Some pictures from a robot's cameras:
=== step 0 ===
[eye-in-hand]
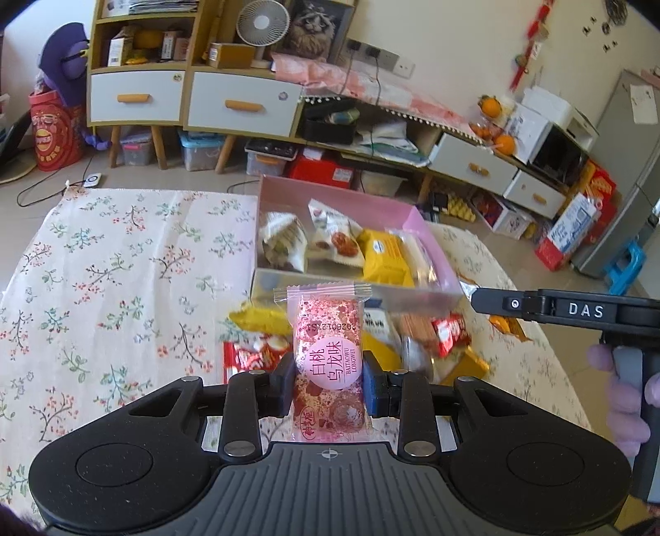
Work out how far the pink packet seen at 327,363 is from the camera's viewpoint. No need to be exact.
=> 0.13 m
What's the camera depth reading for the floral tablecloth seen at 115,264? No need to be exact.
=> 0.29 m
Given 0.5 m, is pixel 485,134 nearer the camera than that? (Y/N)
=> N
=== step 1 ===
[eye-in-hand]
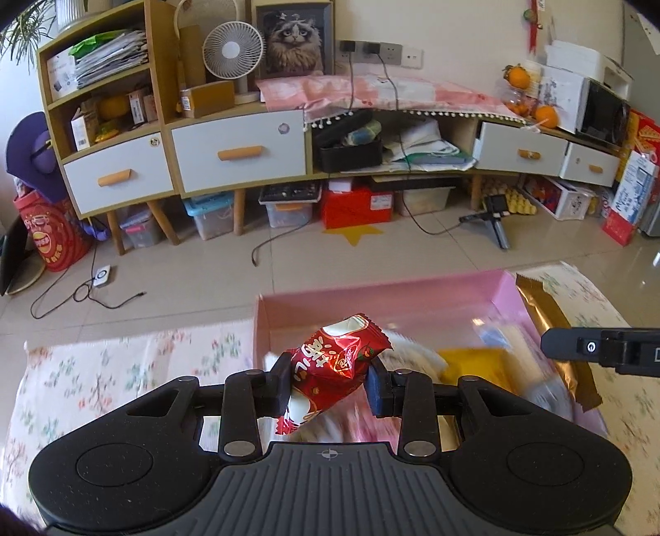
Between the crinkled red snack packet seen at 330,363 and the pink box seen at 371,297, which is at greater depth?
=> the pink box
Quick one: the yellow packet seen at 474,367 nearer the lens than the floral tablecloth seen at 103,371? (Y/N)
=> Y
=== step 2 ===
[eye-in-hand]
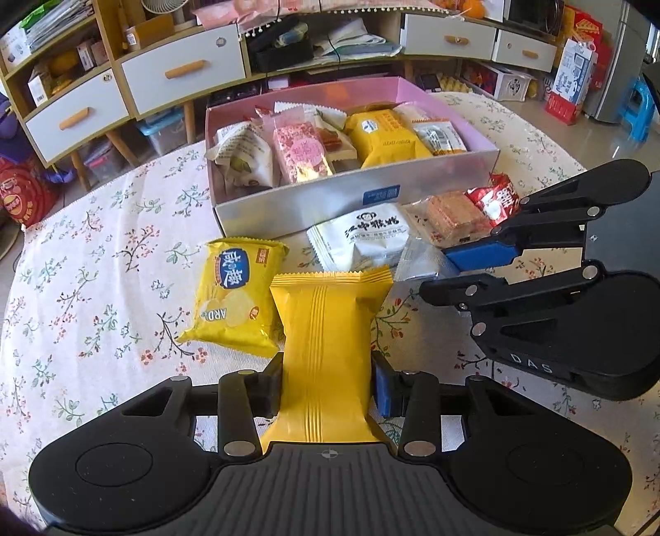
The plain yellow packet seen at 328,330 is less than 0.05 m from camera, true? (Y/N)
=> N
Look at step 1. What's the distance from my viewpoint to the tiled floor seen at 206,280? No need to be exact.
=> 0.82 m
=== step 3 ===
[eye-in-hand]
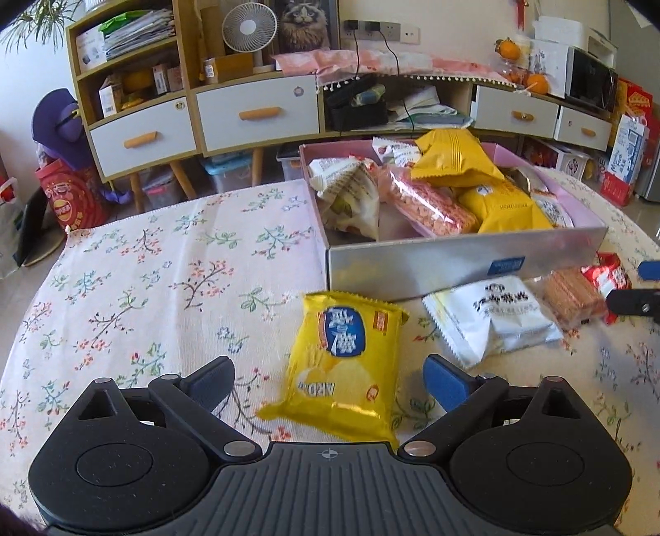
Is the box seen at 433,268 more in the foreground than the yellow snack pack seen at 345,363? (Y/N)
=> N
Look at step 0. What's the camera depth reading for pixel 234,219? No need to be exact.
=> 0.40 m
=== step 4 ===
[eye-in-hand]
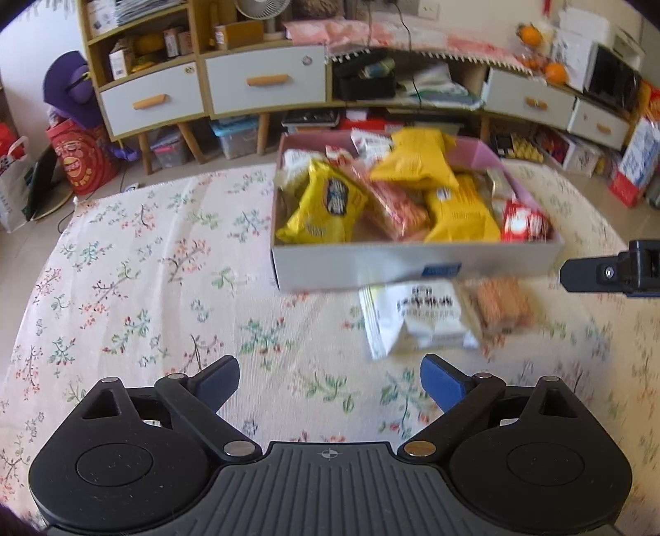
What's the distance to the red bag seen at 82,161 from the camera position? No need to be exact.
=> 0.85 m
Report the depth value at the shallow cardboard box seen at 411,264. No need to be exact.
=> 0.22 m
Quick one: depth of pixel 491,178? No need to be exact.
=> 0.27 m
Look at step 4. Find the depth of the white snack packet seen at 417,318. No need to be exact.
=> 0.20 m
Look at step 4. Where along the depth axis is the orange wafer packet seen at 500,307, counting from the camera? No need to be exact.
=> 0.20 m
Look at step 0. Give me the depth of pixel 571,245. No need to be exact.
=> 1.29 m
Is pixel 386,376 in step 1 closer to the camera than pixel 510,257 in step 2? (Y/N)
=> Y
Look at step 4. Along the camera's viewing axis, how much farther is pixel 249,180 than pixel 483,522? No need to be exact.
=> 0.31 m
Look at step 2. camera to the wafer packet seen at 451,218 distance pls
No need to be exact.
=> 0.22 m
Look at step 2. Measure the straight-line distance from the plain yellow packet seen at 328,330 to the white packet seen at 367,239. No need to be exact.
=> 0.09 m
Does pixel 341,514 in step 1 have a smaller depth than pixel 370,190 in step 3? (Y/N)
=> Y
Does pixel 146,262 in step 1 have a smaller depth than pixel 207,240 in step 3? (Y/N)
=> N
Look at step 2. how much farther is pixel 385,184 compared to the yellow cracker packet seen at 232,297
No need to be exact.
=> 0.04 m
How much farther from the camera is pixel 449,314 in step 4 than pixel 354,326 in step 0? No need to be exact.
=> 0.06 m
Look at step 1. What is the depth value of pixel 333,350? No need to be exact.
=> 0.13 m
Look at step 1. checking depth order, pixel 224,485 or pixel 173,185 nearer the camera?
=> pixel 224,485
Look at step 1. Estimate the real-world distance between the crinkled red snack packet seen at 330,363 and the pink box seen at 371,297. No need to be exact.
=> 0.16 m
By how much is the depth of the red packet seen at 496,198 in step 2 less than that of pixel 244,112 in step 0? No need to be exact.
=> 0.66 m
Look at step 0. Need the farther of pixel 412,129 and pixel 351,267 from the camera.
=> pixel 412,129
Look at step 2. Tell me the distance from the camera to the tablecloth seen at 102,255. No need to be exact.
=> 0.24 m
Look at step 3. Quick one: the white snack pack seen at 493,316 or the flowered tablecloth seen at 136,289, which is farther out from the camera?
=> the flowered tablecloth
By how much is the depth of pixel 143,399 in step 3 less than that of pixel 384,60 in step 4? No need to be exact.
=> 0.67 m
